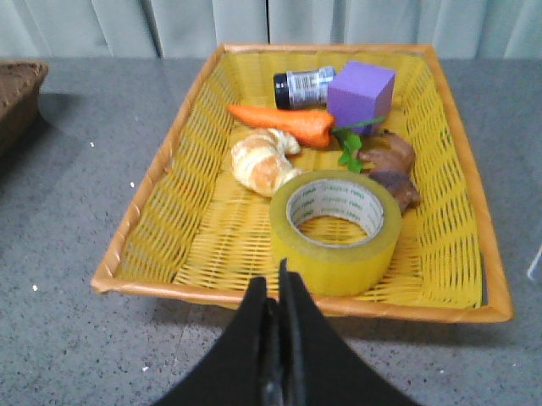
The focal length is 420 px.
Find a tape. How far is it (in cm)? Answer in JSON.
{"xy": [332, 270], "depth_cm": 31.7}
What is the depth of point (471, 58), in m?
0.674
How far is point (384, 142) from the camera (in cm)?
47.3
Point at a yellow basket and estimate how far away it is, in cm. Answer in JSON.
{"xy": [190, 240], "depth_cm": 39.2}
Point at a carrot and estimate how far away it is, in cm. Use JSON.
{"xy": [311, 126], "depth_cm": 47.9}
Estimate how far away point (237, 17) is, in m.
0.665
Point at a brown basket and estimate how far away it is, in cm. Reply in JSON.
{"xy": [21, 76], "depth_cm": 57.2}
